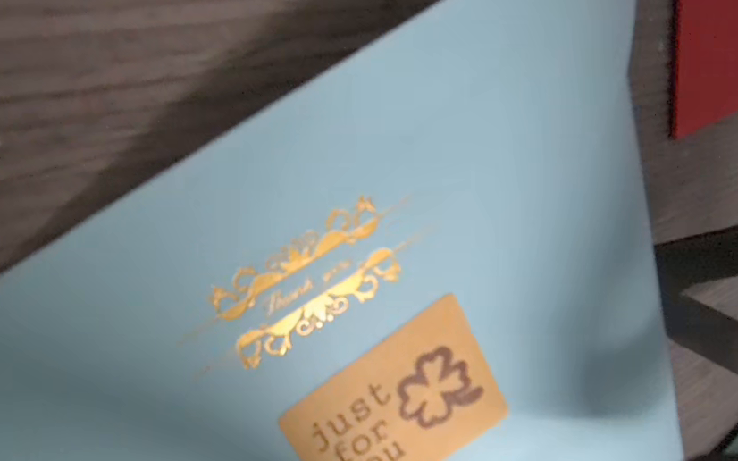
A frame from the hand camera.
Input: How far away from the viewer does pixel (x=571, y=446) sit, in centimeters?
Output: 13.5
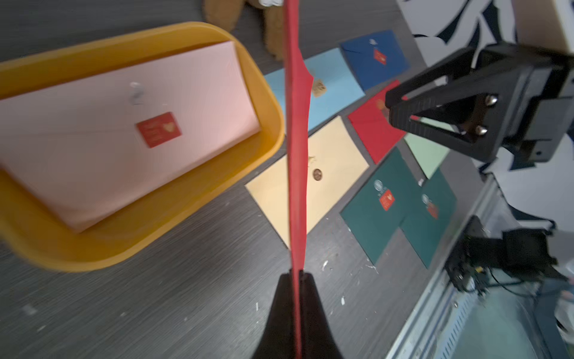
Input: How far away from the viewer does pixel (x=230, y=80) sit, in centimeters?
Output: 24.1
